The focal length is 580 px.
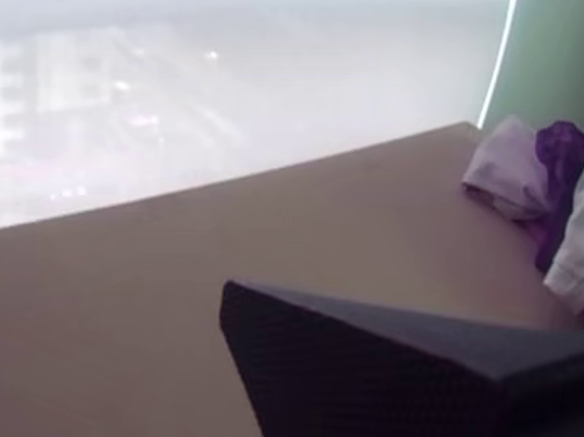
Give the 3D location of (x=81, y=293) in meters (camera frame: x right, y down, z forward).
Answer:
(-0.184, 0.069, 0.493)

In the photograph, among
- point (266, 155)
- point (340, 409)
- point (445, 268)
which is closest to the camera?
point (340, 409)

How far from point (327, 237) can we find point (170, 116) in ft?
0.915

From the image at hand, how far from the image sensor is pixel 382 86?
101.6cm

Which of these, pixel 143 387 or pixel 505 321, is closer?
pixel 143 387

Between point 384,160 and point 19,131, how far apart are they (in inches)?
19.39

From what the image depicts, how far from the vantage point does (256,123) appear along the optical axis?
34.15 inches

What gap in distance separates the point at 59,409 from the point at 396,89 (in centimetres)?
83.4

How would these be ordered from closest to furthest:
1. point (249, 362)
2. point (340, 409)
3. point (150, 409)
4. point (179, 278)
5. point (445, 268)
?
point (340, 409)
point (249, 362)
point (150, 409)
point (179, 278)
point (445, 268)

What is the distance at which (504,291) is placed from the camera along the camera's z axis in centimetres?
64.0

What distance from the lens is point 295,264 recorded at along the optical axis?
598 mm

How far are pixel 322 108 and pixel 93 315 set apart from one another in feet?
1.892

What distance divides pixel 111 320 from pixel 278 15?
1.635ft

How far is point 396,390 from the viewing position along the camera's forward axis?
0.231 ft

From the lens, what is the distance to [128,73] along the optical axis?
2.229 feet

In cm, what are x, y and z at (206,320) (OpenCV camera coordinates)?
(-7.3, 8.9, 50.7)

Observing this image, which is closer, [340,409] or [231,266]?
[340,409]

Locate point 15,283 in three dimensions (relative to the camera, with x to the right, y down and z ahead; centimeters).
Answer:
(-24.3, 6.3, 47.7)

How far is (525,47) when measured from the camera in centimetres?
130.8

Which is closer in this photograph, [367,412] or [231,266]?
[367,412]

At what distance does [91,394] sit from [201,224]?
24.4 centimetres

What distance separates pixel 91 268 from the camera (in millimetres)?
522

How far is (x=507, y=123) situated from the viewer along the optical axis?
0.836m
